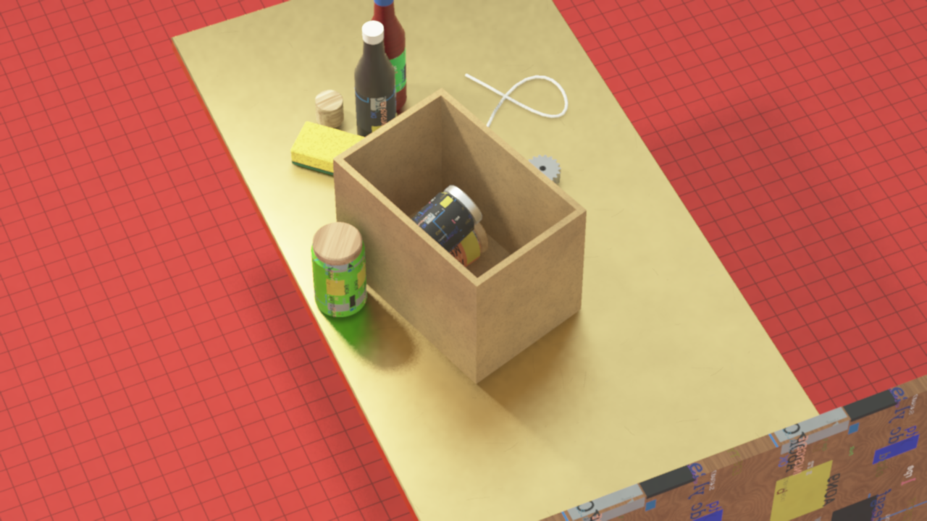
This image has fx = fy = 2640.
- For this image, is the bottle at [374, 82] less than 2m away from the camera?
= No
- What's the additional depth of pixel [156, 362] compared with the jar at [449, 218], in m? Leave out the unit.
= 0.86
- 10m — is the sponge at [320, 147] closer than that to the camera?
= Yes
